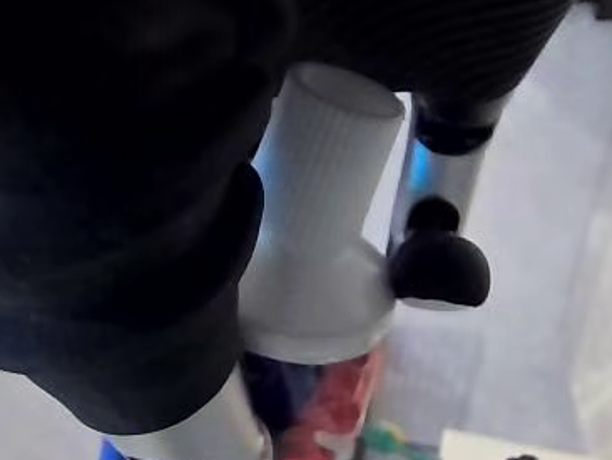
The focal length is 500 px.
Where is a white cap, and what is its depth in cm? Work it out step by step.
Location: (315, 301)
Edge pixels: (309, 364), (341, 71)
Apparent size = √((341 - 309)² + (364 - 71)²) = 295 px
Real size ≈ 5.3 cm
Distance from the camera = focal length × real size / apparent size = 500 × 5.3 / 295 = 9.0 cm
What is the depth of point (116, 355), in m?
0.067
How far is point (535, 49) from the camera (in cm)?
7.7
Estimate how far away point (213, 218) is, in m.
0.062
